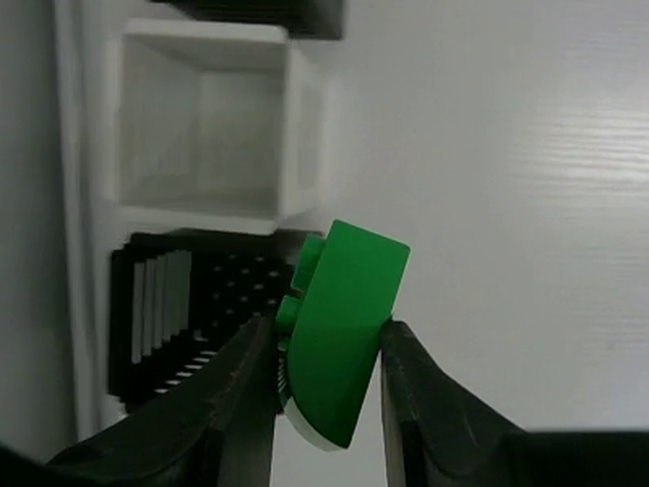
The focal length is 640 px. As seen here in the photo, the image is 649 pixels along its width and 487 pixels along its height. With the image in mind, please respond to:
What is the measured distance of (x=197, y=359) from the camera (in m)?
0.367

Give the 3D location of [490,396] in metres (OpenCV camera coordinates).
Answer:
(0.099, 0.092, 0.374)

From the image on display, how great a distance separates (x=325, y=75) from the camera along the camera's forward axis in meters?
0.364

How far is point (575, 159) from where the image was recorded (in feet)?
1.143

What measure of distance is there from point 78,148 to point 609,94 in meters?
0.335

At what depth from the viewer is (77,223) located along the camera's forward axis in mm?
444

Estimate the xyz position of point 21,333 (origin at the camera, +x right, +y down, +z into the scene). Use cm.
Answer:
(-21.1, 6.3, 45.3)

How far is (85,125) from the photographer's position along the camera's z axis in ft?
1.409

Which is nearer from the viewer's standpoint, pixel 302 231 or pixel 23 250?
pixel 302 231

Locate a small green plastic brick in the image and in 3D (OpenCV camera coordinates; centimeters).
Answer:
[351,297], at (0.6, 1.2, 14.2)

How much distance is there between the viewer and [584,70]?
0.342m

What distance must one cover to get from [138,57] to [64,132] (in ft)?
0.583

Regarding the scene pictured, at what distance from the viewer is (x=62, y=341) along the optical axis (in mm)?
494

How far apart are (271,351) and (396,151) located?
0.251 metres

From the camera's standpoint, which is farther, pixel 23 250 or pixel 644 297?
pixel 23 250

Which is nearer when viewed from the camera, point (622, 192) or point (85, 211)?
point (622, 192)

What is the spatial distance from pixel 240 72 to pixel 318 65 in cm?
4.4

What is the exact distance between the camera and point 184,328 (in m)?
0.373
